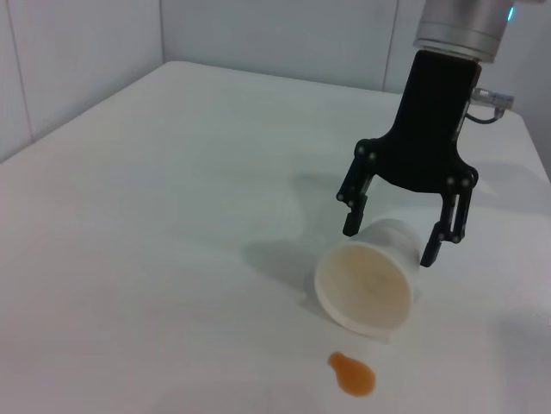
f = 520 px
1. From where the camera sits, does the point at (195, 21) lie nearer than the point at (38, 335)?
no
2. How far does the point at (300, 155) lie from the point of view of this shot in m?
0.643 meters
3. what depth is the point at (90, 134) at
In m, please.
0.641 meters
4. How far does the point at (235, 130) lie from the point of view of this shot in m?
0.690 meters
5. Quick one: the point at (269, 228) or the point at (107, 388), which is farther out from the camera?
the point at (269, 228)
